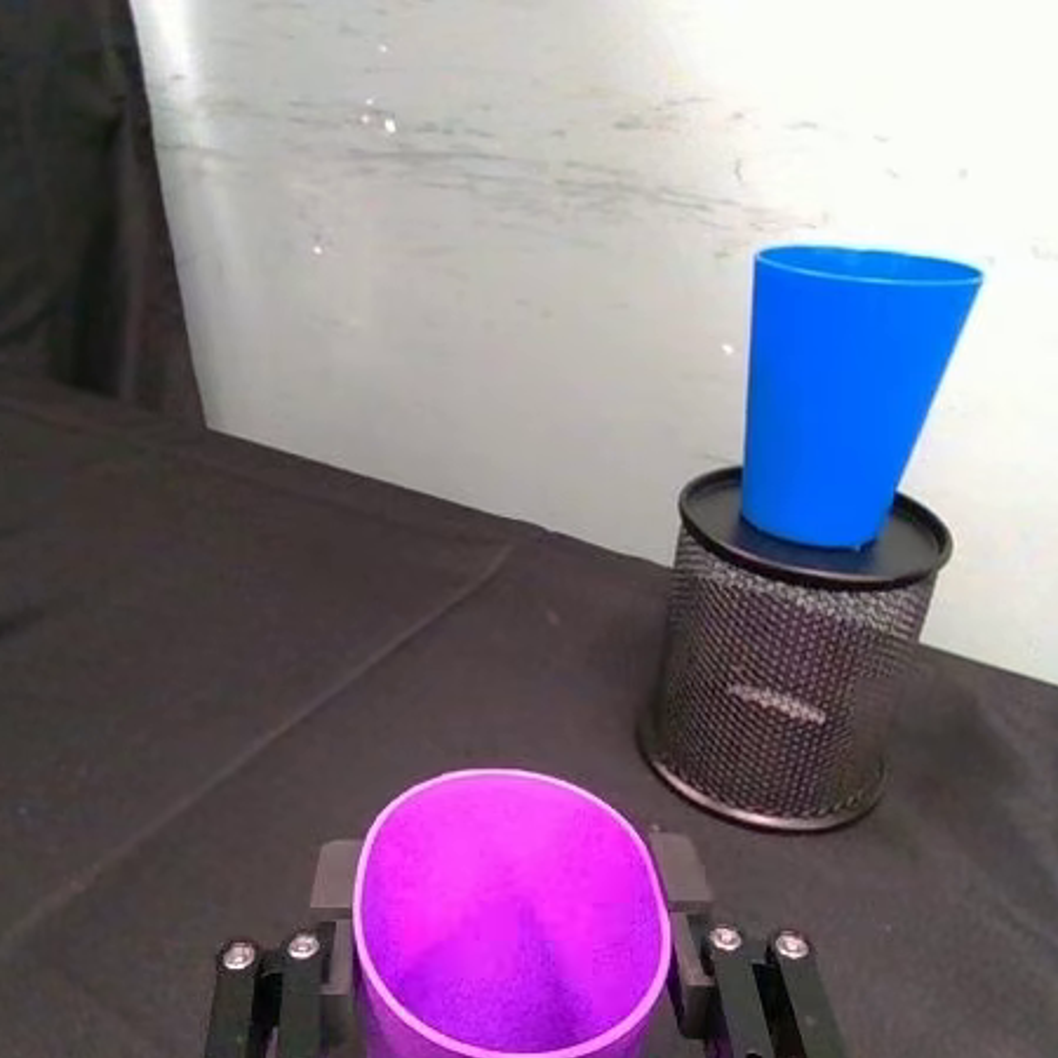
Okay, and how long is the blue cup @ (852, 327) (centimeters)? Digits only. 9.4
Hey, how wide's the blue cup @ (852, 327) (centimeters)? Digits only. 5.0
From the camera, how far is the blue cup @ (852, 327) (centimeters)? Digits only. 24.9
